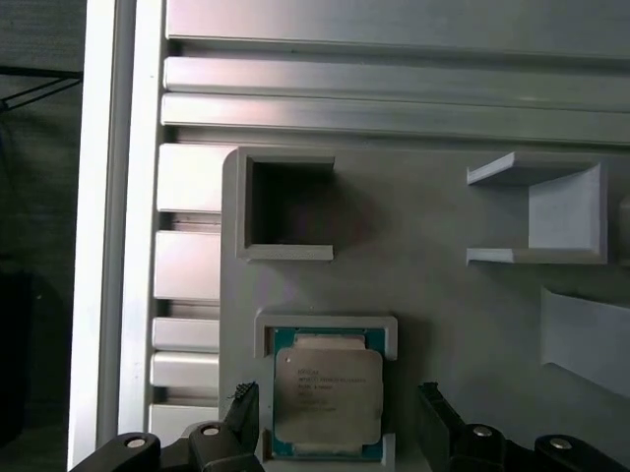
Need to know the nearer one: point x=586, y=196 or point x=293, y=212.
Point x=586, y=196.
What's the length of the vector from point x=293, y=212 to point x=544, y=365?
About 130 mm.
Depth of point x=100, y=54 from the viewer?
About 178 mm.
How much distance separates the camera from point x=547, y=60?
About 179 mm.
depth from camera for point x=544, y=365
About 172 mm.
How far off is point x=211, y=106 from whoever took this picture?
About 179 mm.
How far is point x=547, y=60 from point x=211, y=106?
About 157 mm.
